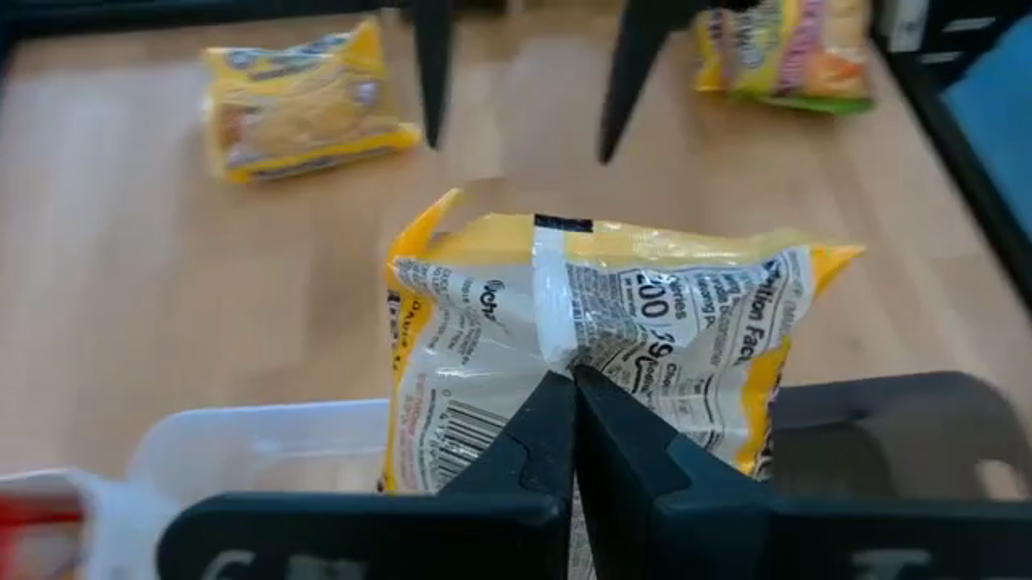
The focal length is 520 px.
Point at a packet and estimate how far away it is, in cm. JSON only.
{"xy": [299, 107], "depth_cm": 35.6}
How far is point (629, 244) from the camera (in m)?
0.13
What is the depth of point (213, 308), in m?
0.33
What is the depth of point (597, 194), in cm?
37.4
